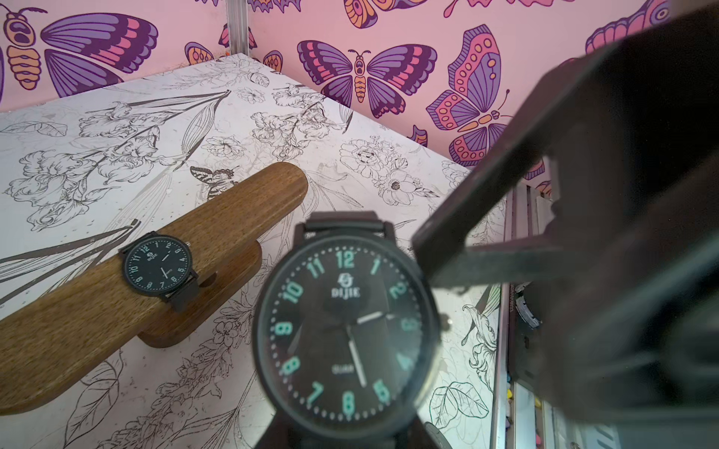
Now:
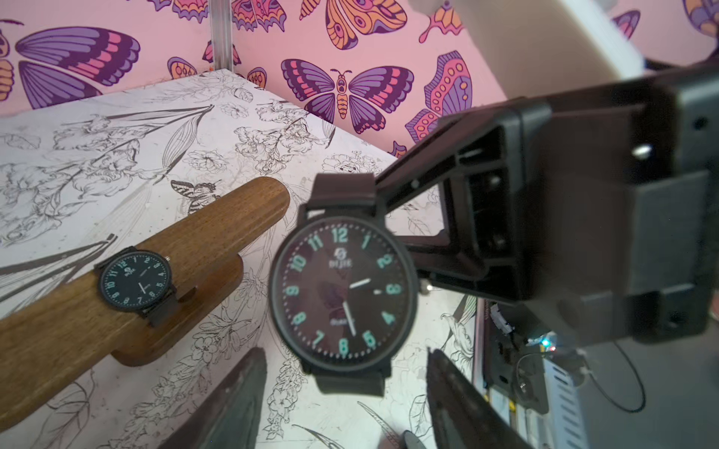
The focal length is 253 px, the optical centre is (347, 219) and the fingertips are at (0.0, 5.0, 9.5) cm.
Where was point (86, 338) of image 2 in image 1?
[112, 320]
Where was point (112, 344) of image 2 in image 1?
[138, 327]
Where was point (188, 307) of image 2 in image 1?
[209, 292]
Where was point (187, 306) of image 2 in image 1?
[208, 291]
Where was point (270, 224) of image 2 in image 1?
[288, 210]
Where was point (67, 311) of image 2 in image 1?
[95, 294]
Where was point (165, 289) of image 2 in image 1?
[186, 274]
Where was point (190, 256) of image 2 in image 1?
[210, 242]
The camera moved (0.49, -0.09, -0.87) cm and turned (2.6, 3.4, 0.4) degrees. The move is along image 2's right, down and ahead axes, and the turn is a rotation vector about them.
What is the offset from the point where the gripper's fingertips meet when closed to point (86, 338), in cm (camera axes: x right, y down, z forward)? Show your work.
Match in image 1: (112, 320)
Lens distortion: small
With the camera's turn undone = (112, 320) rotated by (-2.6, -3.4, -0.4) degrees = (78, 342)
Disparity in x = 78 − 86 = -8 px, too small to triangulate
Depth ≈ 15.5 cm
Right of the camera ≈ -16.1 cm
Down from the camera ≈ 6.8 cm
Offset = (right, down, depth) − fingertips = (-16.1, 6.8, 15.5) − (0.0, 5.0, 9.5) = (-16.1, 1.8, 6.0) cm
Between the fingers? no
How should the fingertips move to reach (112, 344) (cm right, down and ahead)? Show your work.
Match in image 1: (138, 327)
Lens distortion: small
With the camera's turn undone = (138, 327) rotated by (-2.6, -3.4, -0.4) degrees = (107, 349)
Disparity in x = 107 − 112 = -5 px, too small to triangulate
Depth ≈ 16.5 cm
Right of the camera ≈ -15.3 cm
Down from the camera ≈ 7.7 cm
Offset = (right, down, depth) − fingertips = (-15.3, 7.7, 16.5) − (0.0, 5.0, 9.5) = (-15.3, 2.7, 7.0) cm
Between the fingers? no
